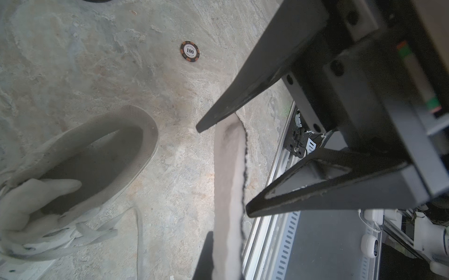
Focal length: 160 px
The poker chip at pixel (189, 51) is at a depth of 32.1 cm.
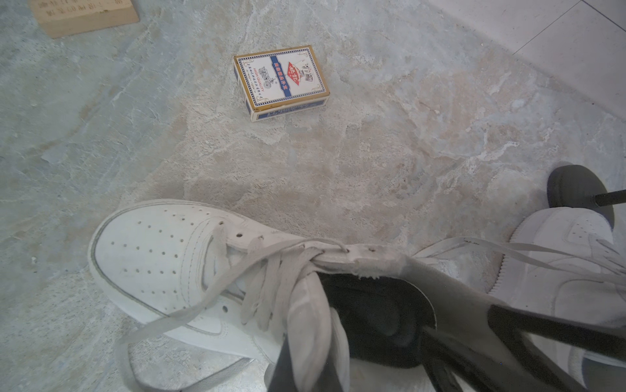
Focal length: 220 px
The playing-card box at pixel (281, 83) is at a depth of 22.1 cm.
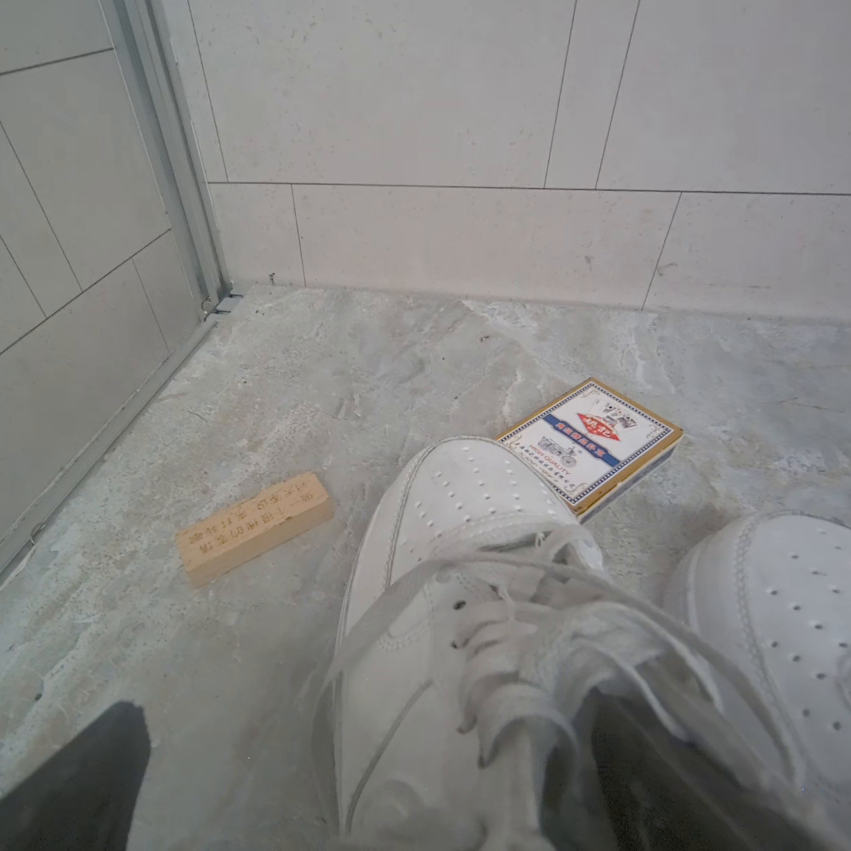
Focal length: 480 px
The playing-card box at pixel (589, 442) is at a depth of 25.4 cm.
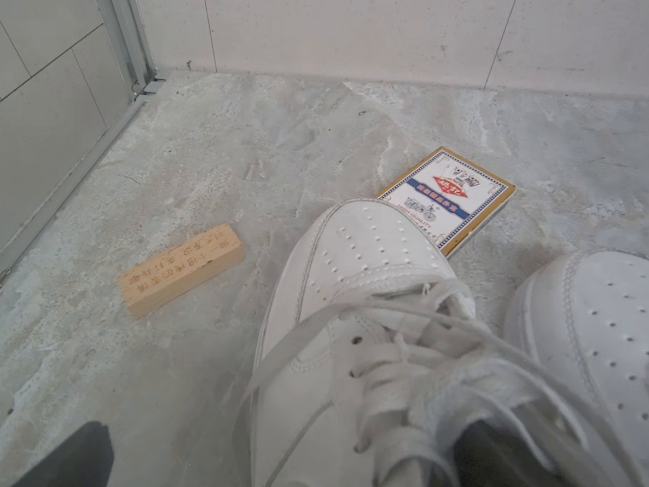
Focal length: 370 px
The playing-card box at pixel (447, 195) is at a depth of 25.7 cm.
